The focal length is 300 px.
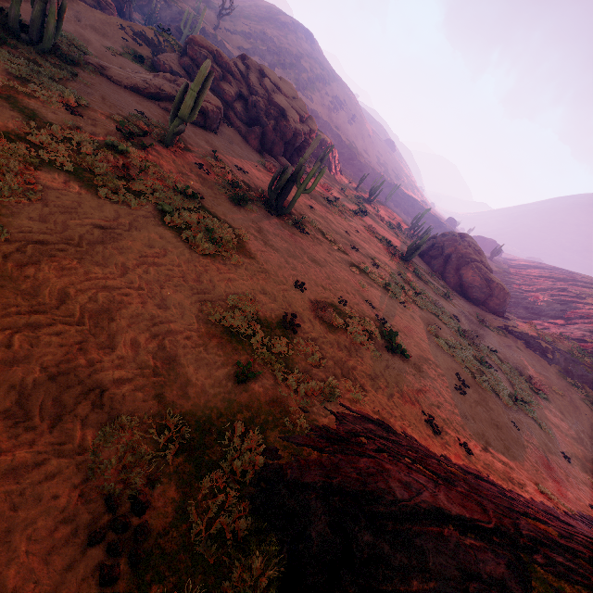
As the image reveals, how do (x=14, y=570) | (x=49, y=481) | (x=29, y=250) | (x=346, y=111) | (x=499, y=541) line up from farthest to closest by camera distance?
(x=346, y=111) → (x=29, y=250) → (x=499, y=541) → (x=49, y=481) → (x=14, y=570)

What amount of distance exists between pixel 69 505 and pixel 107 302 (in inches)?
122

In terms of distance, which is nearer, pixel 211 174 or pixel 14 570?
pixel 14 570

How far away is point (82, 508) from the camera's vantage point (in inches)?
124

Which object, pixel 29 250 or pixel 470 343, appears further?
pixel 470 343

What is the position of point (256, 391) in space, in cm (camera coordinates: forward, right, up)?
(571, -78, -183)

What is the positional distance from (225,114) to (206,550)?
24.4 meters

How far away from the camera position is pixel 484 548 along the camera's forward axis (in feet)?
11.3

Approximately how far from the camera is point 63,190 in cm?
665

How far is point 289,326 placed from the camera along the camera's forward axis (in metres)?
8.06

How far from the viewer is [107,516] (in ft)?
10.6

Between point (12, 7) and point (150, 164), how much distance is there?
25.0ft

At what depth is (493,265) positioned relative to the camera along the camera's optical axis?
62.0m

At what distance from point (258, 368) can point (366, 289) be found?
926 centimetres

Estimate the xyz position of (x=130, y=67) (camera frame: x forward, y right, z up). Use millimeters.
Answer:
(17625, -9887, 13632)

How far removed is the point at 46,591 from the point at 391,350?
10.0 m

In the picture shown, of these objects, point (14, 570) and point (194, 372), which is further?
point (194, 372)

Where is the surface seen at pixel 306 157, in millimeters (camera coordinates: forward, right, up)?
(13742, 451, 6420)

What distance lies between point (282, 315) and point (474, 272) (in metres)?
28.9

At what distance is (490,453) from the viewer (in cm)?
938

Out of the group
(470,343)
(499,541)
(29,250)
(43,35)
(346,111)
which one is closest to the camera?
(499,541)

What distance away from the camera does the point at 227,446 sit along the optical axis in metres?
4.58

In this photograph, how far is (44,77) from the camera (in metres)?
9.88
